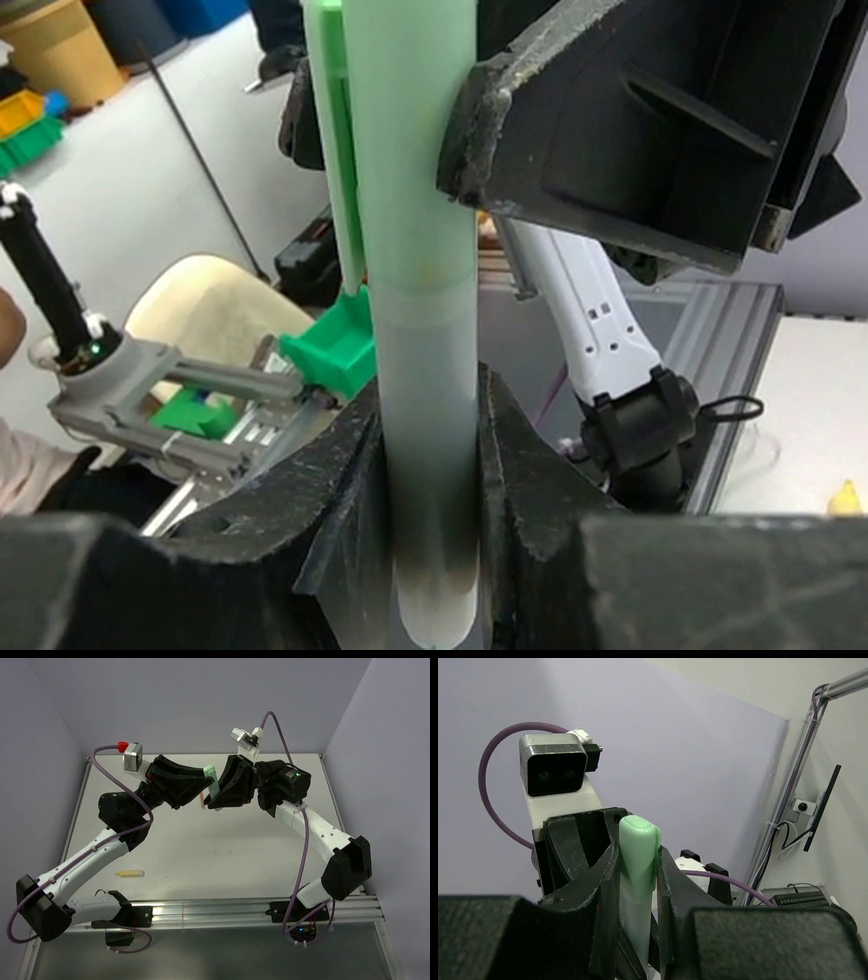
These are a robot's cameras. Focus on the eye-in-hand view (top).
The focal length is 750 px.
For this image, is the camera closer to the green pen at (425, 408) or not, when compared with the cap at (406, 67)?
No.
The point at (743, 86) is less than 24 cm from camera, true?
Yes.
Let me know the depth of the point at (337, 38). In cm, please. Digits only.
8.2
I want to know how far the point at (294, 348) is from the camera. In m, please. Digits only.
0.924
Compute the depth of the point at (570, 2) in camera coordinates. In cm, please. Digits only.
9.6
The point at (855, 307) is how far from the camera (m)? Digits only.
0.767
